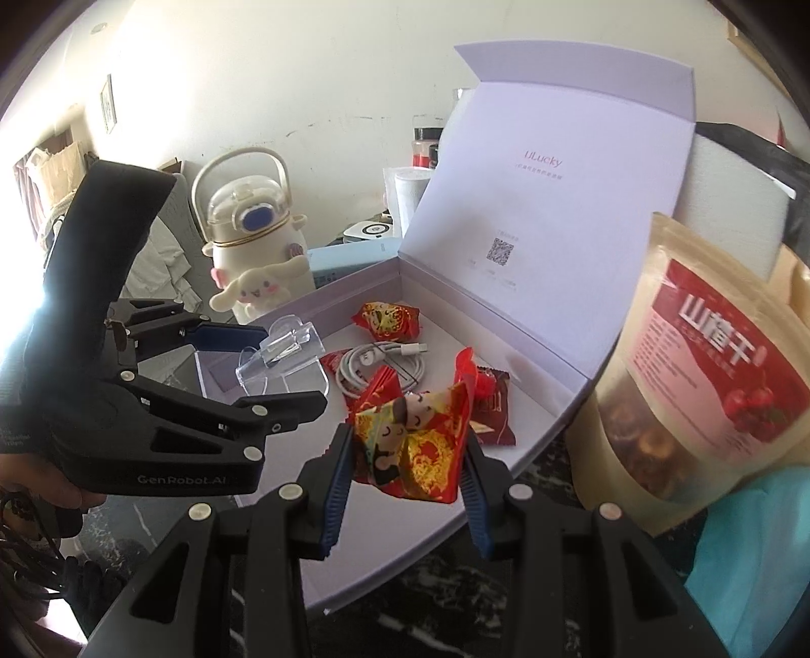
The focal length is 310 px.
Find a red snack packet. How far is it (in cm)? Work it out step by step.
Pixel: (386, 321)
Edges: (385, 340), (386, 303)
Apparent size = sqrt((386 - 385)^2 + (340 - 303)^2) = 37 px
True size: about 3.4 cm
Distance from the camera = focal length * true size / apparent size = 310 * 3.4 / 37 = 28.5 cm
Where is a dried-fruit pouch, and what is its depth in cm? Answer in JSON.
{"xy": [664, 401], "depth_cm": 11.6}
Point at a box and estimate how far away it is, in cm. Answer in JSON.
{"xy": [519, 261], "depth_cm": 22.0}
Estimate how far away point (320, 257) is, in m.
0.388
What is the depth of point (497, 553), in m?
0.064
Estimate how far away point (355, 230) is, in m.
0.465
